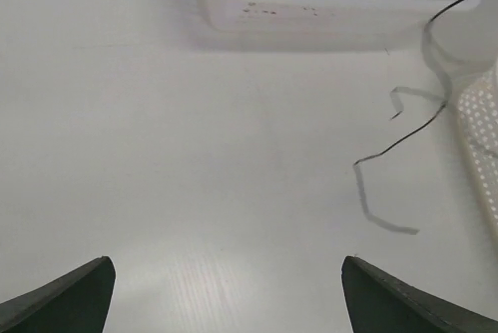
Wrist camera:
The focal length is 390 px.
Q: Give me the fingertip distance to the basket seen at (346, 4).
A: 33.6 cm.
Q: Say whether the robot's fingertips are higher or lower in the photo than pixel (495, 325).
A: Higher.
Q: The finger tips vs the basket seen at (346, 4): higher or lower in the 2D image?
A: Lower.
